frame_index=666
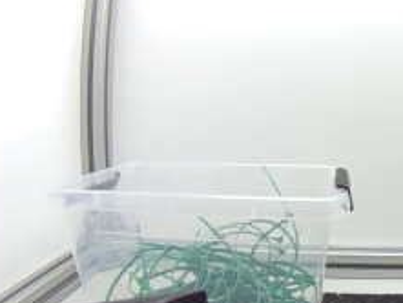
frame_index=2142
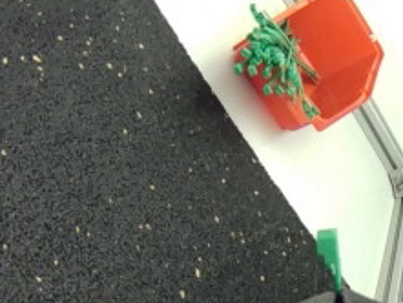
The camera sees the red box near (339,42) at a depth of 618 mm.
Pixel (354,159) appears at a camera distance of 665 mm.
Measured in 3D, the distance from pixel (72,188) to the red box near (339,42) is 493 mm.
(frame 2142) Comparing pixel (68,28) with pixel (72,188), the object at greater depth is pixel (68,28).
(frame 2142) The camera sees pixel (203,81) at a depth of 438 mm.
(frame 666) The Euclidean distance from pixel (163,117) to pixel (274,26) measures 223 mm.
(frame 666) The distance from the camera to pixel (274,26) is 595 mm.
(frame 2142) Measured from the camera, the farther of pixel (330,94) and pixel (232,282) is pixel (330,94).
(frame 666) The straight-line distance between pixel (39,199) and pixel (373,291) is 483 mm.
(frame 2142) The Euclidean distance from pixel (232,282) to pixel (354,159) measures 402 mm.
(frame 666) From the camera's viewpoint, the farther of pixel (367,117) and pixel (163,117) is pixel (163,117).
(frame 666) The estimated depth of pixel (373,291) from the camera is 497 mm.
